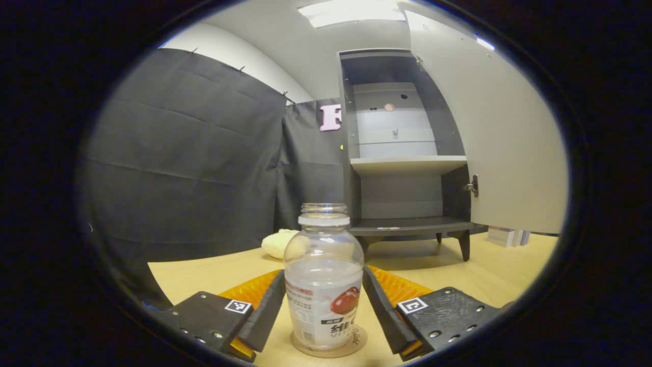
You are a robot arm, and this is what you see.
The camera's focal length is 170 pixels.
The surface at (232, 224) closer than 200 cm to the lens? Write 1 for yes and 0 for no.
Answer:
1
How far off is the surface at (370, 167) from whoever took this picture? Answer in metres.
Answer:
About 0.464 m
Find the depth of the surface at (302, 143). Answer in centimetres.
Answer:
About 123.5 cm
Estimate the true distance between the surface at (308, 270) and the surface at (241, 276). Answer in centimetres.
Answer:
About 34.3 cm
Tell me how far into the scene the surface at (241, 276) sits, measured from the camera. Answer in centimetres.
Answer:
About 30.7 cm
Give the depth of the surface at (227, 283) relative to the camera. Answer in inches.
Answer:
About 10.1 in
